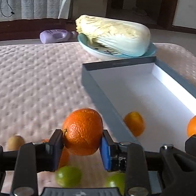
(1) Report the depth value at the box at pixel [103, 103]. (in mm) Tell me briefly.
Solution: The box at pixel [103, 103] has a depth from the camera of 281 mm.
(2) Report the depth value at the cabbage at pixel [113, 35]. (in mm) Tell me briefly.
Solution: The cabbage at pixel [113, 35] has a depth from the camera of 451 mm.
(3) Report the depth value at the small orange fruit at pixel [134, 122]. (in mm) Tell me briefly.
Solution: The small orange fruit at pixel [134, 122] has a depth from the camera of 249 mm.
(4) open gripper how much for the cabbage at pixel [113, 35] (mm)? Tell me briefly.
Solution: The real-world width of the cabbage at pixel [113, 35] is close to 76 mm.
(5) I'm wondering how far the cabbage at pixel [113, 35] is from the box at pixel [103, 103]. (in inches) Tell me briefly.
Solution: The distance from the box at pixel [103, 103] to the cabbage at pixel [113, 35] is 9.1 in.
